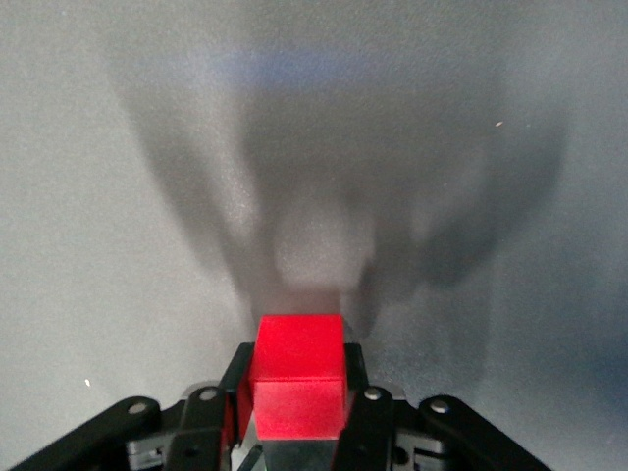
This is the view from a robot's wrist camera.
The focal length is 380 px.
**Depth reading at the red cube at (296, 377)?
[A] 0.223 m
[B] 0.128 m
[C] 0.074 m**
[B]

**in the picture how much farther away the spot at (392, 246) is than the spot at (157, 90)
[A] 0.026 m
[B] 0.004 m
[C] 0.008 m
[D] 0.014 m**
[A]

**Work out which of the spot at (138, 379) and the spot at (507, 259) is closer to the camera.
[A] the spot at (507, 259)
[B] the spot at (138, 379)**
[A]

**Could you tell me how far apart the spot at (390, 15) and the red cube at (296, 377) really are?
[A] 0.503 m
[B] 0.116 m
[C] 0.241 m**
[B]

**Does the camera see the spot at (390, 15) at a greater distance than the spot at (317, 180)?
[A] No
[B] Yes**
[A]

